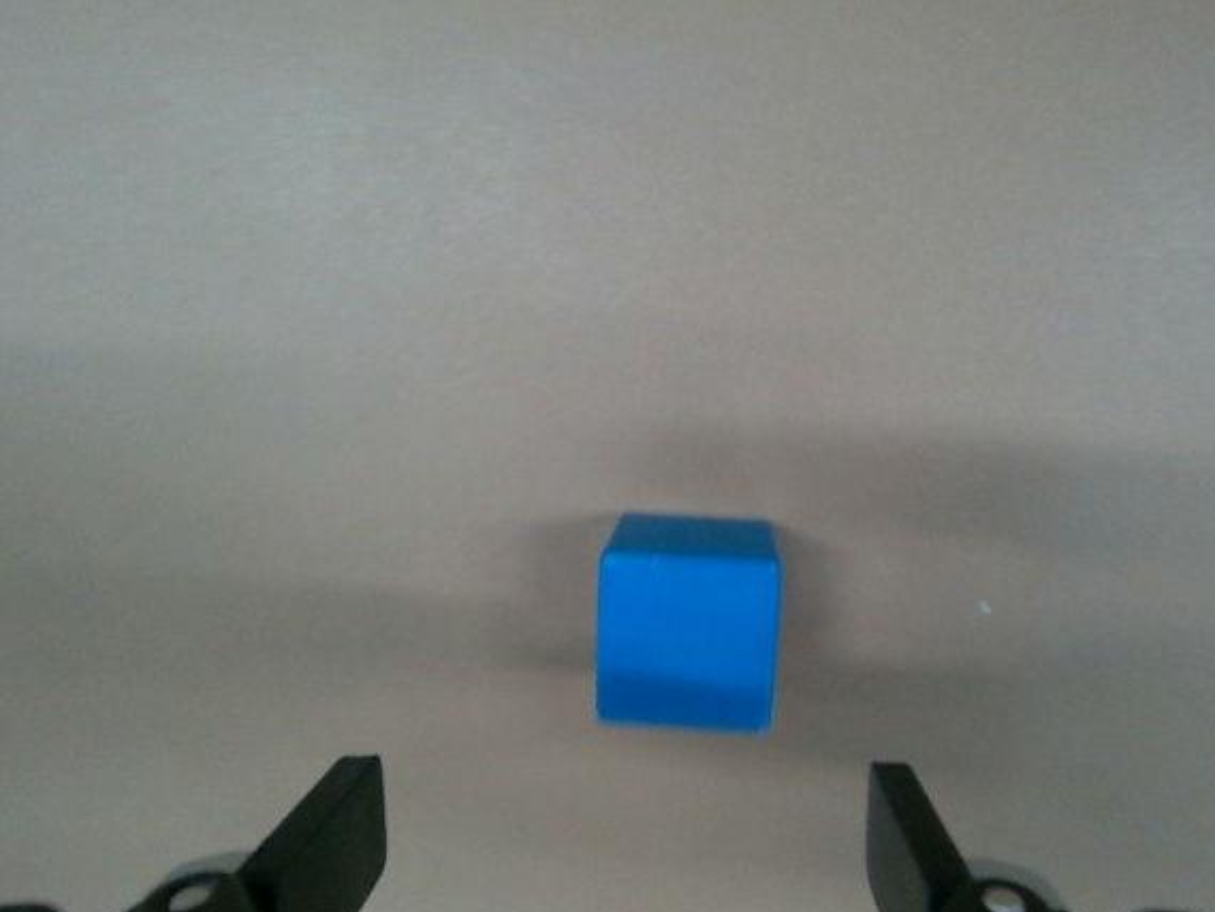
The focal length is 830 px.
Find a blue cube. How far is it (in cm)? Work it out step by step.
Location: (688, 650)
Edges: (596, 617), (780, 628)
Apparent size = sqrt((780 - 596)^2 + (628 - 617)^2) = 184 px
Physical size ≈ 4.9 cm
Depth = focal length * physical size / apparent size = 830 * 4.9 / 184 = 22.1 cm
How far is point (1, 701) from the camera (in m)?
0.28
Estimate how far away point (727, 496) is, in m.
0.26
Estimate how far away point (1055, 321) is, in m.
0.25
